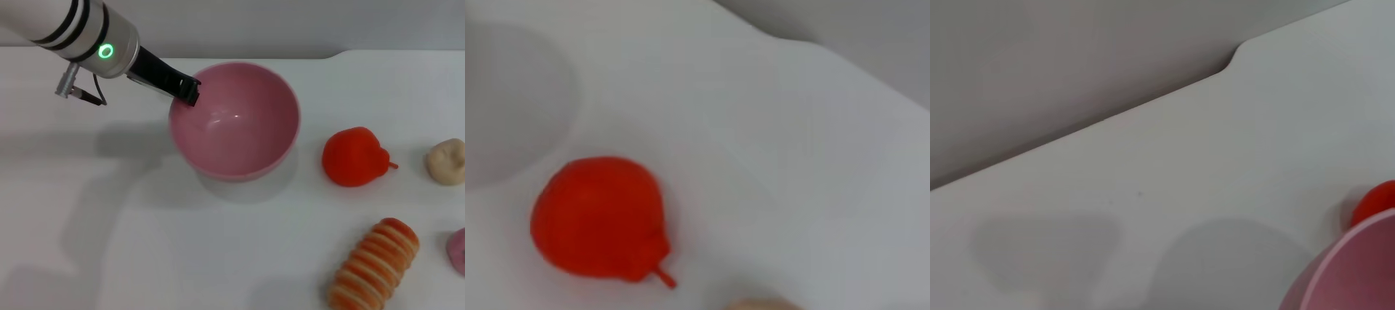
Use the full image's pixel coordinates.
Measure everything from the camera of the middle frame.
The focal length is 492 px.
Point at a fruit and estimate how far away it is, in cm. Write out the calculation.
Pixel: (599, 217)
Edge pixels: (534, 207), (665, 225)
Size in the image = √((665 - 534)² + (225 - 207)²) = 132 px
True size ≈ 8.7 cm
Depth = focal length × true size / size in the image = 492 × 8.7 / 132 = 32.4 cm
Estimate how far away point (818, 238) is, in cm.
38.3
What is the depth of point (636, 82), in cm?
41.8
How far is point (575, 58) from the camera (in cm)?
42.2
